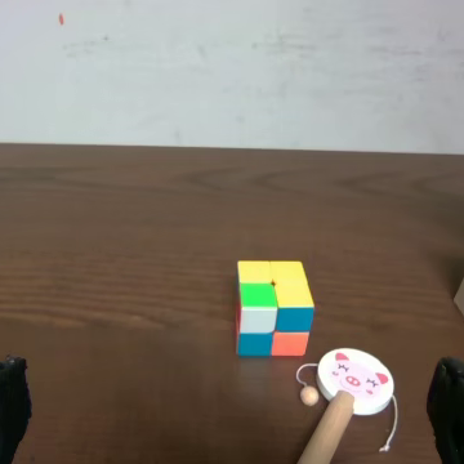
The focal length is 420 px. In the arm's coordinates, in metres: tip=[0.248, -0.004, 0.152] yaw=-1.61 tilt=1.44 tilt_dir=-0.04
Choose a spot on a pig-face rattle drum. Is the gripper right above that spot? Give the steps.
Pig-face rattle drum: at (356, 384)
Where the gripper would land: below the picture
Gap right in the picture ≈ 0.093 m
Gap up in the picture ≈ 0.114 m
Picture right, in the arm's axes = (cos(yaw), sin(yaw)) = (cos(-1.61), sin(-1.61)) = (-0.039, -0.999)
Picture up, in the arm's axes = (-sin(yaw), cos(yaw)) = (0.999, -0.039)
Move = gap right · picture right + gap up · picture up = 0.093 · (-0.039, -0.999) + 0.114 · (0.999, -0.039) = (0.110, -0.097) m
Target = tip + move = (0.248, -0.004) + (0.110, -0.097) = (0.358, -0.101) m
Distance to move = √(0.110² + (-0.097)²) = 0.147 m
Lined up (within 0.02 m)? 0.147 ≥ 0.02, so no
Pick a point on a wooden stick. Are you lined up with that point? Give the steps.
Wooden stick: at (328, 433)
Where the gripper would land: below the picture
Gap right in the picture ≈ 0.067 m
Gap up in the picture ≈ 0.079 m
Picture right, in the arm's axes = (cos(yaw), sin(yaw)) = (cos(-1.61), sin(-1.61)) = (-0.039, -0.999)
Picture up, in the arm's axes = (-sin(yaw), cos(yaw)) = (0.999, -0.039)
Move = gap right · picture right + gap up · picture up = 0.067 · (-0.039, -0.999) + 0.079 · (0.999, -0.039) = (0.076, -0.070) m
Target = tip + move = (0.248, -0.004) + (0.076, -0.070) = (0.324, -0.074) m
Distance to move = √(0.076² + (-0.070)²) = 0.103 m
Lined up (within 0.02 m)? 0.103 ≥ 0.02, so no
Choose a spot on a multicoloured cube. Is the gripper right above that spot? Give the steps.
Multicoloured cube: at (276, 309)
Where the gripper would land: below the picture
Gap right in the picture ≈ 0.038 m
Gap up in the picture ≈ 0.145 m
Picture right, in the arm's axes = (cos(yaw), sin(yaw)) = (cos(-1.61), sin(-1.61)) = (-0.039, -0.999)
Picture up, in the arm's axes = (-sin(yaw), cos(yaw)) = (0.999, -0.039)
Move = gap right · picture right + gap up · picture up = 0.038 · (-0.039, -0.999) + 0.145 · (0.999, -0.039) = (0.143, -0.044) m
Target = tip + move = (0.248, -0.004) + (0.143, -0.044) = (0.391, -0.048) m
Distance to move = √(0.143² + (-0.044)²) = 0.150 m
Lined up (within 0.02 m)? 0.150 ≥ 0.02, so no
